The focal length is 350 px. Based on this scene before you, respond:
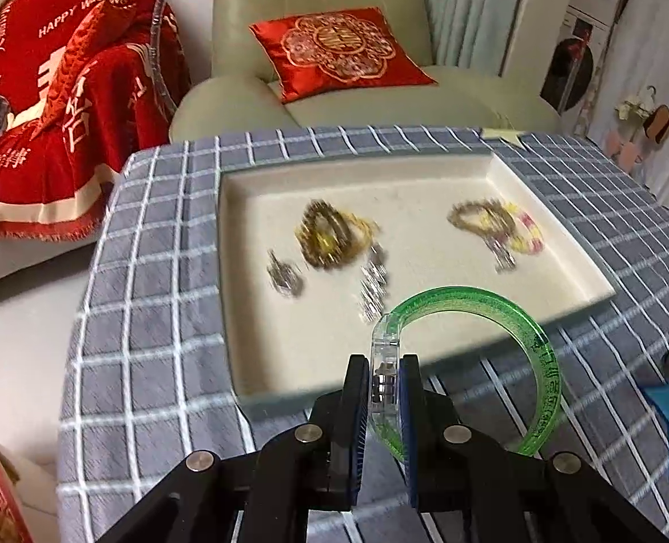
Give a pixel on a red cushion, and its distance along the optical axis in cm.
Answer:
(335, 50), 78.6 cm

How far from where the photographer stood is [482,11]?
0.887m

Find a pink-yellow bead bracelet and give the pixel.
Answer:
(523,232)

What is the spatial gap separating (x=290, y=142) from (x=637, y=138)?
7.568ft

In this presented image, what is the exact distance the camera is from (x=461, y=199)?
33.2cm

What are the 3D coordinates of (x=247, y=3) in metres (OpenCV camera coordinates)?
(-0.308, -0.837, 0.853)

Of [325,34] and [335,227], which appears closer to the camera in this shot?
[335,227]

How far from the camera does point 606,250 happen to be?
0.976 feet

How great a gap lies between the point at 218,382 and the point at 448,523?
0.155 metres

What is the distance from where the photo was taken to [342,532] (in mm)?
145

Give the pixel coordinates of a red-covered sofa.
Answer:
(38, 95)

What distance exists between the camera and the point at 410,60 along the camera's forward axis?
0.866m

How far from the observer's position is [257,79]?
841 millimetres

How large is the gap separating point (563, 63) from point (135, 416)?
6.582 ft

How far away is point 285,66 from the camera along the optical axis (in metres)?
0.795

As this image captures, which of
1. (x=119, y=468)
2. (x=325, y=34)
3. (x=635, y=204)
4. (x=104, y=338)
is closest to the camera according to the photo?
(x=119, y=468)

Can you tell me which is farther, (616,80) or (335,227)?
(616,80)

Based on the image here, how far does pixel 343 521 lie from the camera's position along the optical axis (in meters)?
0.149

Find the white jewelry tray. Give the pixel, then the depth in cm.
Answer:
(552,222), 28.3 cm

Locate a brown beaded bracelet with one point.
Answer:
(323,239)

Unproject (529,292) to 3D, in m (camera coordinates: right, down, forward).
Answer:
(0.155, 0.017, 0.251)

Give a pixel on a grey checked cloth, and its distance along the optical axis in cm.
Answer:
(151, 318), 22.8 cm

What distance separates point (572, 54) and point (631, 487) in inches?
71.03
